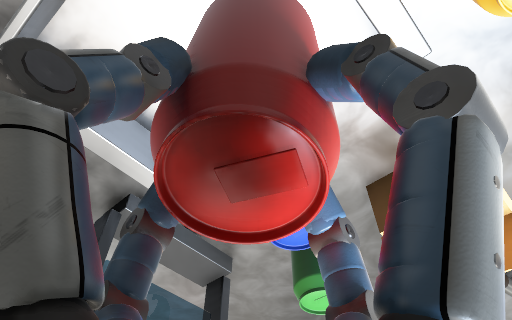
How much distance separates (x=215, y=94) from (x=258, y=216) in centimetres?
4.2

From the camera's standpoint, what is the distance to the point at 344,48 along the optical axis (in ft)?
0.32

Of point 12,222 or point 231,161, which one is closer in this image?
point 12,222

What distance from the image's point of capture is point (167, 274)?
0.58m

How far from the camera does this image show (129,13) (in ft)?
1.05

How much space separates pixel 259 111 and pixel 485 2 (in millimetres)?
184

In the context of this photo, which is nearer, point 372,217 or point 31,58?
point 31,58

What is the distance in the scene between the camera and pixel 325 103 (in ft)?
0.35

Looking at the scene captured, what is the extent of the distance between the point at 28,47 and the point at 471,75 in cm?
7.3

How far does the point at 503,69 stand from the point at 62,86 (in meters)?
0.40

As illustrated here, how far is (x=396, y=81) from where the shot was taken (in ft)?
0.25

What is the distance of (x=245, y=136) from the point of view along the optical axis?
10.0 cm

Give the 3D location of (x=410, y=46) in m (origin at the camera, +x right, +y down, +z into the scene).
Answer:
(0.117, -0.086, 0.285)

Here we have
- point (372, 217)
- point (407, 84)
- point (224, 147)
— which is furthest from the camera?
point (372, 217)

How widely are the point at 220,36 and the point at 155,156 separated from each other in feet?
0.15

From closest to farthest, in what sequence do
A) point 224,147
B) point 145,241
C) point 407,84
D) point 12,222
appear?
point 12,222 → point 407,84 → point 224,147 → point 145,241

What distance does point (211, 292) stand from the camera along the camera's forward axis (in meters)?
0.53

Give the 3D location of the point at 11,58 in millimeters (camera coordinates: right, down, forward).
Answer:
(-38, -16, 58)

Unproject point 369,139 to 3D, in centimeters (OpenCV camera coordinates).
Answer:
(12.2, -2.2, 40.5)

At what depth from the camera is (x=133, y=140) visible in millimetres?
373

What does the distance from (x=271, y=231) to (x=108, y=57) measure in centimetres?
7.2

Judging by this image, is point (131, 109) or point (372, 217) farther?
point (372, 217)

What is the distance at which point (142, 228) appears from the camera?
4.97 inches
